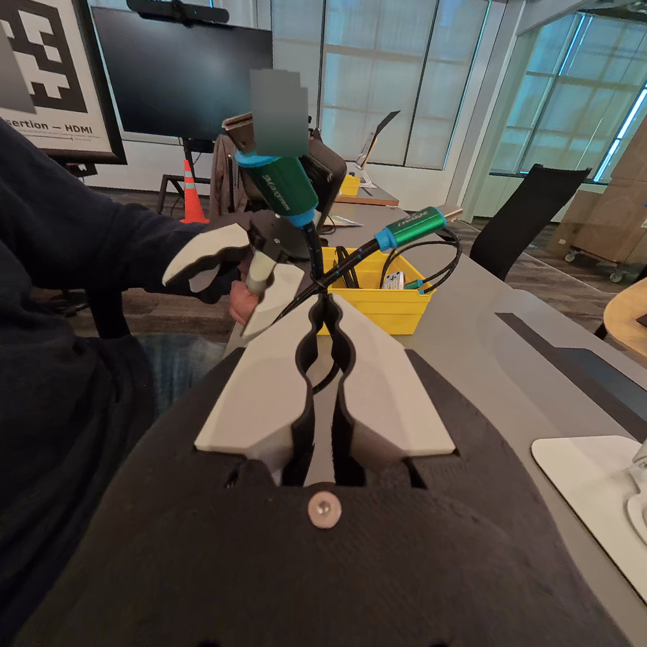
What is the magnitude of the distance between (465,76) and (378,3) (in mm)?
1589

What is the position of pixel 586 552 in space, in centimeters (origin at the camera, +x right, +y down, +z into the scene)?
(24.3, 21.2, 25.1)

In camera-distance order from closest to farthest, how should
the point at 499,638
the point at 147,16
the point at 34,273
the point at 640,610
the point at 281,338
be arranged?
the point at 499,638 → the point at 281,338 → the point at 640,610 → the point at 34,273 → the point at 147,16

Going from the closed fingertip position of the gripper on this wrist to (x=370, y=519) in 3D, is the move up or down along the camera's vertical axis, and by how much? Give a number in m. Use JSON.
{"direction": "down", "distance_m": 0.050}

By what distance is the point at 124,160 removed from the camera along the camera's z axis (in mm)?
642

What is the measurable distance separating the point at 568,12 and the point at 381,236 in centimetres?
521.1

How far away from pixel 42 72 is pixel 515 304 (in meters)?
1.105

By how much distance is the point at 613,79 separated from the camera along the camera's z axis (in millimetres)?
4058

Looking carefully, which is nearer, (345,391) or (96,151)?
(345,391)

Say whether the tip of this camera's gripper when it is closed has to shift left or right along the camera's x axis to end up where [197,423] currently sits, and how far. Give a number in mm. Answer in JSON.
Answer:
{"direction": "left", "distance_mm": 32}

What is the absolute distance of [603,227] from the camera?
291.5 cm

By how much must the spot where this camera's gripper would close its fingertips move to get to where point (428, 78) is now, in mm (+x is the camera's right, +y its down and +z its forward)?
(1587, -3699, 3954)

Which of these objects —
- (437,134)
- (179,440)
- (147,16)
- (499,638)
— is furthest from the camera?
(437,134)

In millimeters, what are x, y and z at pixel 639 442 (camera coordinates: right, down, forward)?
(412, 156, 354)

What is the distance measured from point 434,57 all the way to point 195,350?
5604 mm

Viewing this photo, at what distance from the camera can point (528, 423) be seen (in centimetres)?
37.1

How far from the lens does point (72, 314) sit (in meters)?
1.653

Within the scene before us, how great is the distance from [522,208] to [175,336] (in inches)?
54.80

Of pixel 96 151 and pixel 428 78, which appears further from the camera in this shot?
pixel 428 78

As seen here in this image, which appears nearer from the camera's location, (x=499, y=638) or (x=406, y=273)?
(x=499, y=638)

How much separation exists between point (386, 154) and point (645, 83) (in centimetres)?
387.1

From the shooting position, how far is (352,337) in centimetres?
10.1

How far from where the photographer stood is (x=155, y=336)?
1.510 feet

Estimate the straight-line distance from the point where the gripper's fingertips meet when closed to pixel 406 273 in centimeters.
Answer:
45.7

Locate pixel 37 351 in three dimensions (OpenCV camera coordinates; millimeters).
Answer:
(-262, 26, 248)

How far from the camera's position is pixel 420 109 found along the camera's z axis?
4311mm

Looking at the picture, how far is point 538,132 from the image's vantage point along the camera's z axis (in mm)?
4463
